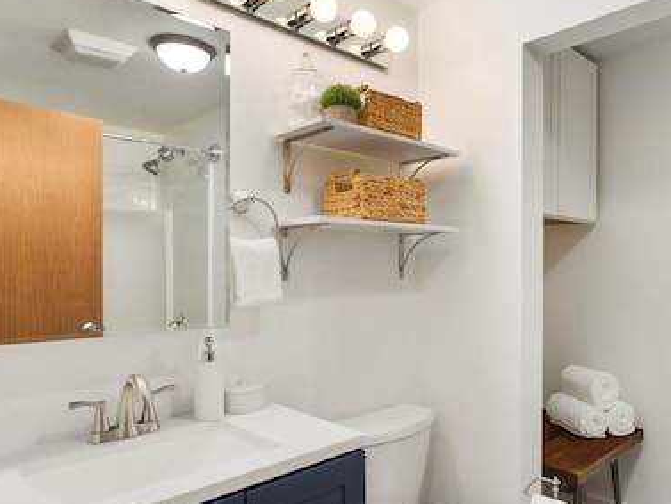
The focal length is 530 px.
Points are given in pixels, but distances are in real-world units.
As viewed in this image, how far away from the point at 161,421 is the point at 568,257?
1.93 m

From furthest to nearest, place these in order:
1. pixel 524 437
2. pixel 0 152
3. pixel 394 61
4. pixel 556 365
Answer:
1. pixel 556 365
2. pixel 394 61
3. pixel 524 437
4. pixel 0 152

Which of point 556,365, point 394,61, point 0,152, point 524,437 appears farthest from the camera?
point 556,365

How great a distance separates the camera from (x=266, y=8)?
67.7 inches

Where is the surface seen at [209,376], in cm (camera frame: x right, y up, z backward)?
(-32, -33, -147)

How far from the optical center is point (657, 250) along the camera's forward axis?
215 cm

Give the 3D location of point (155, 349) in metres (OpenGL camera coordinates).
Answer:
(-0.46, -0.26, -1.50)

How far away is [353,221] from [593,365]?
1525 millimetres

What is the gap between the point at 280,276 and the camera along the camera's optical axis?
64.1 inches

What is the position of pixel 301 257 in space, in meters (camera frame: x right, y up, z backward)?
(-0.10, -0.02, -1.80)

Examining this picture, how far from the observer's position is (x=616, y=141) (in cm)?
230

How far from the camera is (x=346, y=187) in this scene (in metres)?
1.71

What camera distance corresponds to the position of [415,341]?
209cm

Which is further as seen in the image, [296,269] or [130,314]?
[296,269]

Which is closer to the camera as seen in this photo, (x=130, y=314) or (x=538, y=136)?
(x=130, y=314)

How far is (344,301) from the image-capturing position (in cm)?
189

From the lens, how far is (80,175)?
1.39 metres

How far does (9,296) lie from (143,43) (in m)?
0.71

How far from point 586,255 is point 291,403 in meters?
1.56

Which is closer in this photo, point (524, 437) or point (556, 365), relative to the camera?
point (524, 437)

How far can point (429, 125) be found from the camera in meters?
2.09

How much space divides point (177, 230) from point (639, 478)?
85.5 inches

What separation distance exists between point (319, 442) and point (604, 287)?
1.71 metres
